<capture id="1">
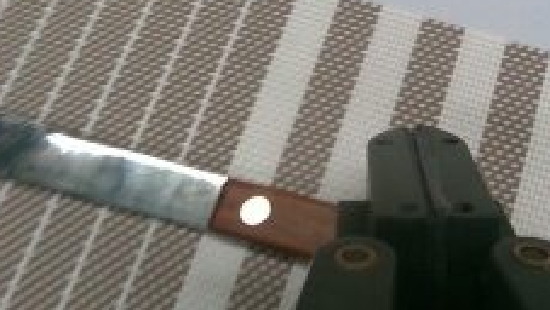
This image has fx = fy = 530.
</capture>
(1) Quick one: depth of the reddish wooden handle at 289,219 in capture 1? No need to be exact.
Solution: 12 cm.
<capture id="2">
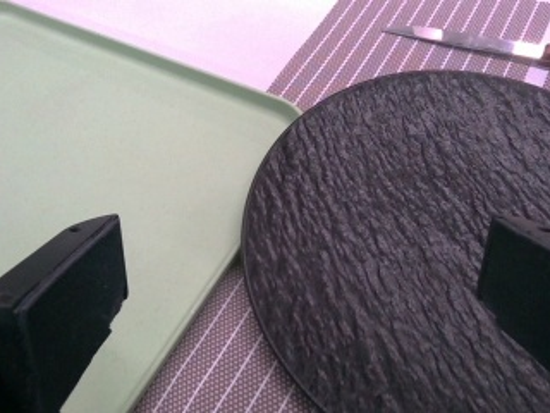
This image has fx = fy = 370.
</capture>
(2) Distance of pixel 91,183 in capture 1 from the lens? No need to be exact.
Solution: 14 cm.
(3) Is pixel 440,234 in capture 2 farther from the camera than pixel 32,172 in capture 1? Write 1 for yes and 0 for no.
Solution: 1
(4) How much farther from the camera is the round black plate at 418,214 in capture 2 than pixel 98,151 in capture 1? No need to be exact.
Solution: 6 cm.
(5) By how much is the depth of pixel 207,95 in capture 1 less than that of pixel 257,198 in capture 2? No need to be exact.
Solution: 6 cm.
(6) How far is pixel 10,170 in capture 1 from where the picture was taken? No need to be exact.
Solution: 14 cm.
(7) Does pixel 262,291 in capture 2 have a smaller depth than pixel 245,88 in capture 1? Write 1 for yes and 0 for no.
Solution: 0
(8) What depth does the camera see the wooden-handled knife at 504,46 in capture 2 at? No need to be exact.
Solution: 26 cm.
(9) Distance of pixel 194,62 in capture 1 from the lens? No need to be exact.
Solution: 14 cm.
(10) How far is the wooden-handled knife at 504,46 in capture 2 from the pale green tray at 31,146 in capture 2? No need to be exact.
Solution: 35 cm.
